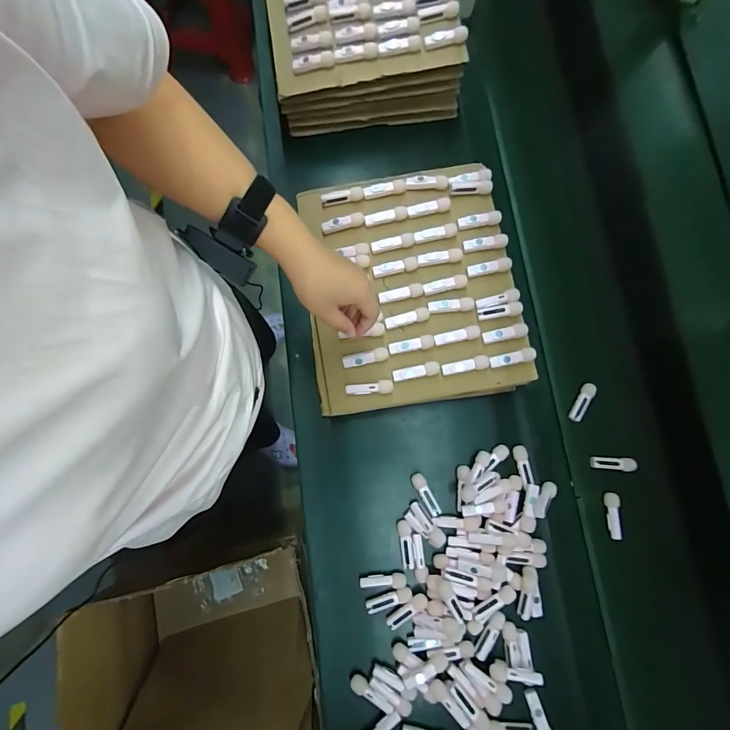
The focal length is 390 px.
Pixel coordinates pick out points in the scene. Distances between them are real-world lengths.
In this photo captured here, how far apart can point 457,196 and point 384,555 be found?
54.6 cm

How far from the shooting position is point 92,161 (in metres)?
0.19

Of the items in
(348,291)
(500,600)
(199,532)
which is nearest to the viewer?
(348,291)

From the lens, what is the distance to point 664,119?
819mm

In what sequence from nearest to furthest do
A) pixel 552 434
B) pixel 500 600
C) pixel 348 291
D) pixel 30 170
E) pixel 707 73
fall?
pixel 30 170, pixel 348 291, pixel 500 600, pixel 552 434, pixel 707 73

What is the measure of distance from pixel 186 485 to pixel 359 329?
241mm

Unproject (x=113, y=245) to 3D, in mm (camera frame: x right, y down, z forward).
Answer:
(-125, -59, 195)

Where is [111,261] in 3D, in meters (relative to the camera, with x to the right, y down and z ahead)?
(-0.124, -0.050, 0.192)

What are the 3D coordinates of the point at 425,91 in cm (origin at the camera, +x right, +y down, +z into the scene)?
(9.9, -44.5, 64.0)

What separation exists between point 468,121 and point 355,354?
58.8 centimetres

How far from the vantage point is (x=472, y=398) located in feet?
1.98

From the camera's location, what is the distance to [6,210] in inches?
5.89

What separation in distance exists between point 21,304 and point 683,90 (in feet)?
3.65

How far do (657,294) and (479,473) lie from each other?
0.47m

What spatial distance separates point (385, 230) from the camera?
23.69 inches

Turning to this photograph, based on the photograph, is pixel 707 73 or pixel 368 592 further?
pixel 707 73

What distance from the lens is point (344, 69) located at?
1.986ft

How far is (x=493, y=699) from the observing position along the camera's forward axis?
0.51 metres

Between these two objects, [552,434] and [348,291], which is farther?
[552,434]

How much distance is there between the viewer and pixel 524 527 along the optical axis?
560 millimetres

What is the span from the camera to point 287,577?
3.024 feet

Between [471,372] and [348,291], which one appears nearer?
[348,291]

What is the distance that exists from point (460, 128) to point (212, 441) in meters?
0.80
